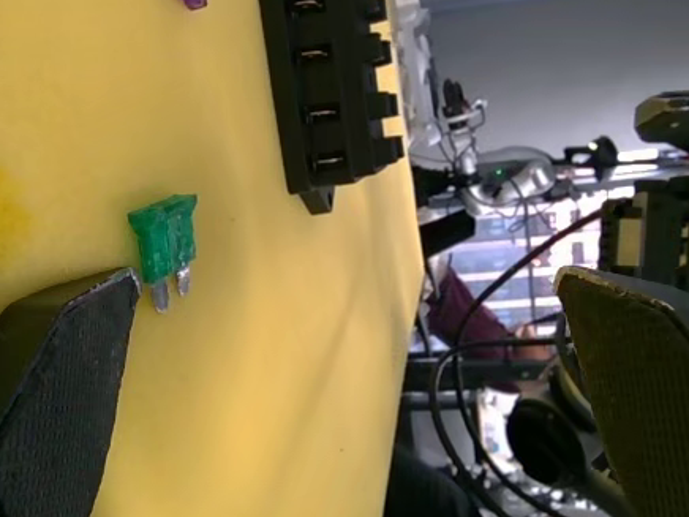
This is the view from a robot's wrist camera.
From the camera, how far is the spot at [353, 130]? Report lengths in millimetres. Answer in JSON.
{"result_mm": 194}
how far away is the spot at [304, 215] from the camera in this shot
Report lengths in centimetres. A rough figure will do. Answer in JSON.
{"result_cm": 21}
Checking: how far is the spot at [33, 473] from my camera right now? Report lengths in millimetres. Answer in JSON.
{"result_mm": 60}
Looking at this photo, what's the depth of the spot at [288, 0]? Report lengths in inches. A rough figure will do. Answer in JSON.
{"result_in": 7}
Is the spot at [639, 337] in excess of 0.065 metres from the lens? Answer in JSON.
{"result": true}
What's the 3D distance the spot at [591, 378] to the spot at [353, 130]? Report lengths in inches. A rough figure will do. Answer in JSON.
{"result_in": 5}
